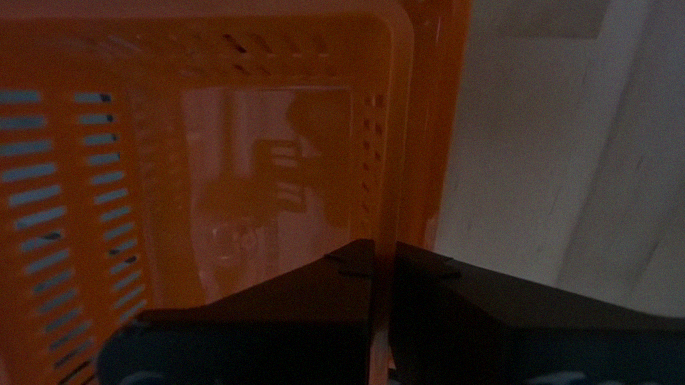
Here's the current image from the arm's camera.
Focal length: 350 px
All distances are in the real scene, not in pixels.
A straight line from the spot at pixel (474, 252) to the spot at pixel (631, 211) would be 64 mm long.
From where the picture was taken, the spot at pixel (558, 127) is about 133 mm away.
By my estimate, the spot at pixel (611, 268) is 148 mm from the camera.
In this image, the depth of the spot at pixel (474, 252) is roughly 167 mm.
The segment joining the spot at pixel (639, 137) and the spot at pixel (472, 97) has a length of 61 mm.
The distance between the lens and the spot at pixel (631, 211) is 136 mm.
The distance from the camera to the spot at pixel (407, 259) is 79 mm.
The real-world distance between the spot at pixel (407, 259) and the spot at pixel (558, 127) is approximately 97 mm.
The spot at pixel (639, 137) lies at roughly 126 mm from the camera.
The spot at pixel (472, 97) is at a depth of 140 mm.
